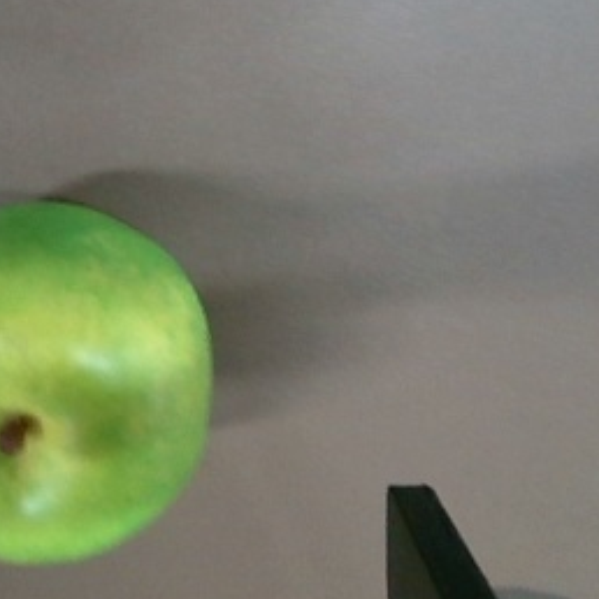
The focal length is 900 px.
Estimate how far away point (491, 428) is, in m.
0.263
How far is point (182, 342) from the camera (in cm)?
20.2
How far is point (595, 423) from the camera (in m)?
0.262
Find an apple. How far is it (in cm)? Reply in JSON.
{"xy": [40, 354], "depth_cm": 18.6}
